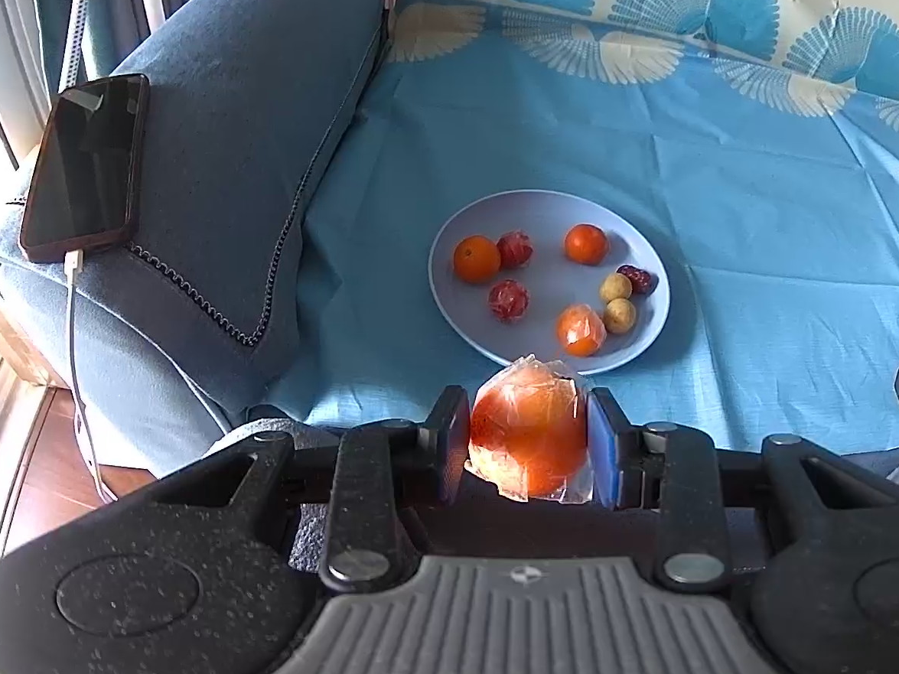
How broad is the small orange fruit at (x=477, y=257) (cm)? Leave out the unit.
Answer: 3.7
Which object, the plastic-wrapped orange fruit at (x=528, y=419) or the pale blue plate, has more distance to the camera?
Answer: pale blue plate
